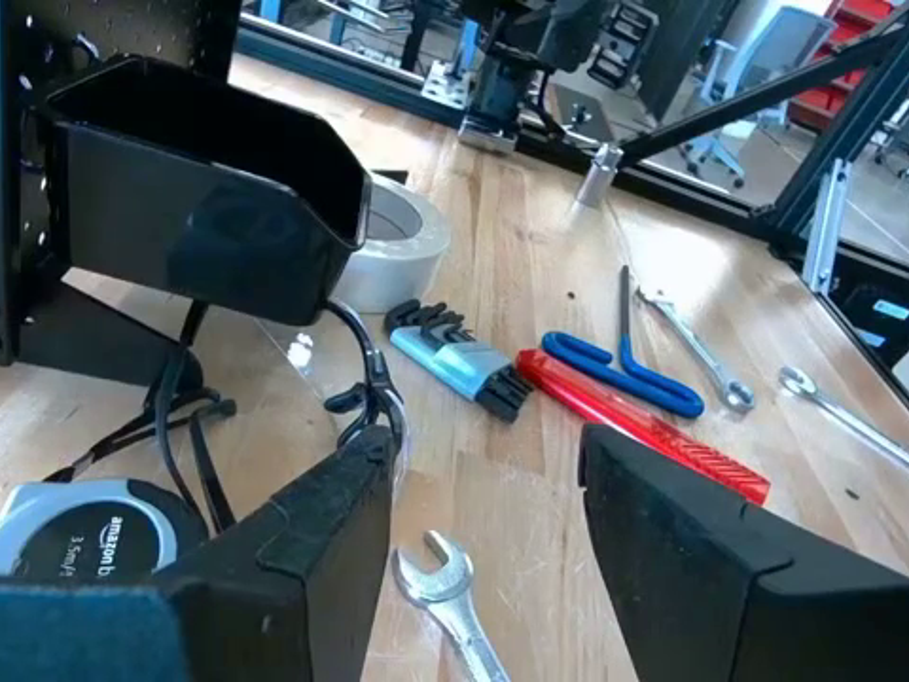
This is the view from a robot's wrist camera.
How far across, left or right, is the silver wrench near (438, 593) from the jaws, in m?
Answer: 0.011 left
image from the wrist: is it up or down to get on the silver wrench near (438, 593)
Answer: down
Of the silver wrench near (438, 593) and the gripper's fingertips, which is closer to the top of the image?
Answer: the gripper's fingertips
